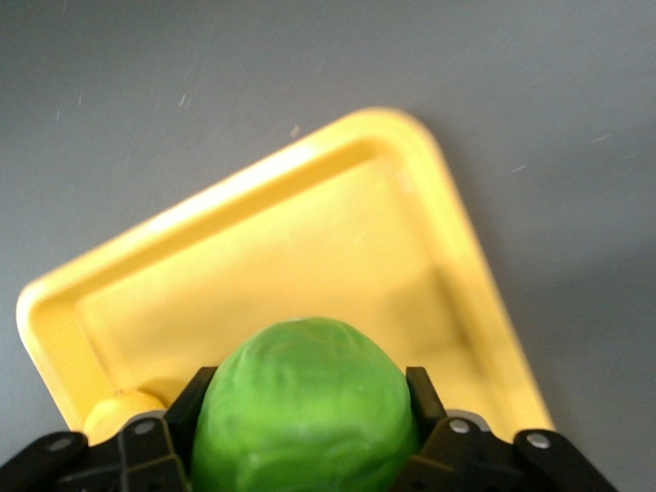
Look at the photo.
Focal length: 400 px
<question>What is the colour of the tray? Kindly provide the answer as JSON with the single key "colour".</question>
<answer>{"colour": "yellow"}</answer>
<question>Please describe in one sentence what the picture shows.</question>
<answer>A black gripper holds a rounded green object above a yellow tray, which rests on a grey surface and has a small rounded yellow object near one corner.</answer>
<question>Quick one: the point located at (308,410) nearer the lens than the tray located at (308,236)?</question>
<answer>yes</answer>
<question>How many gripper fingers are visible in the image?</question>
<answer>Two gripper fingers.</answer>
<question>If you stretched a string from the point located at (308,410) straight to the point located at (112,410), how long would it be? [centimetres]</question>
<answer>approx. 24.3 cm</answer>
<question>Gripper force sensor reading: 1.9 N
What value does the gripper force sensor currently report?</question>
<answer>1.9 N</answer>
